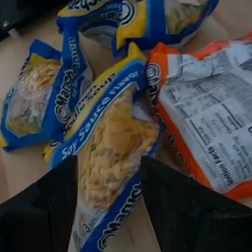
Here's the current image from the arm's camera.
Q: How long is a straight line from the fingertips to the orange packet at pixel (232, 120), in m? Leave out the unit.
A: 0.081
